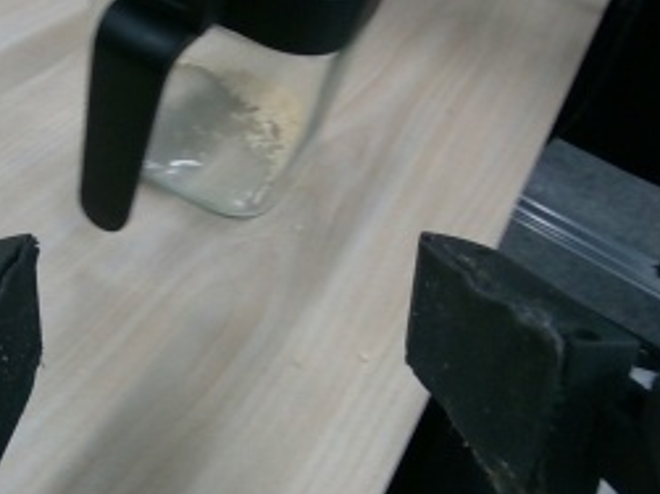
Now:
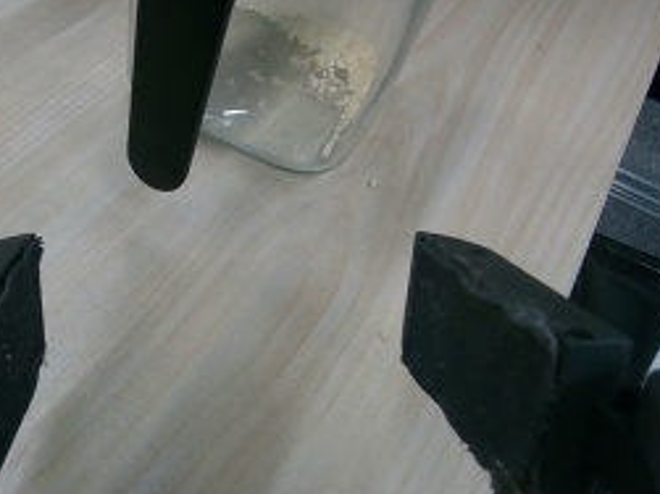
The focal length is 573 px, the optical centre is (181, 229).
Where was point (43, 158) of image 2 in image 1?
[4, 197]
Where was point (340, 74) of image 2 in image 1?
[273, 130]
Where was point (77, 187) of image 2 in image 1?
[34, 224]
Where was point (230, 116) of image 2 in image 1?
[176, 166]
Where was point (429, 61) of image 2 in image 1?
[354, 121]
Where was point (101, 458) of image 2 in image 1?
[43, 464]
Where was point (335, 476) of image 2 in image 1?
[247, 483]
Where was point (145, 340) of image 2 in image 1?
[88, 361]
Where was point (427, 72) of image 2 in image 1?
[351, 130]
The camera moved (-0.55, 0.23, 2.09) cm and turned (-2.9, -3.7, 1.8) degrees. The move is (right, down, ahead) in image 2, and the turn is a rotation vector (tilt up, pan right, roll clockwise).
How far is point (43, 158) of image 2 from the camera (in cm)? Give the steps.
Match in image 1: (4, 197)
Lens distortion: small
Corrected for the turn = (4, 197) rotated by (2.9, 3.7, -1.8) degrees = (42, 174)
Parallax in y = 174 - 158 = 16 px
Pixels from centre = 174 - 229 = -55 px
Depth = (focal length × move down - pixels from centre × move ahead) / parallax = (573 × 0.23 - (-55) × 2.09) / 16 = (131.79 - (-114.95)) / 16 = 246.74 / 16 = 15.4 cm
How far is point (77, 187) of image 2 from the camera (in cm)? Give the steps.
Match in image 1: (34, 224)
Lens distortion: small
Corrected for the turn = (34, 224) rotated by (2.9, 3.7, -1.8) degrees = (72, 199)
Parallax in y = 199 - 187 = 12 px
Pixels from centre = 199 - 229 = -30 px
Depth = (focal length × move down - pixels from centre × move ahead) / parallax = (573 × 0.23 - (-30) × 2.09) / 12 = (131.79 - (-62.7)) / 12 = 194.49 / 12 = 16.2 cm
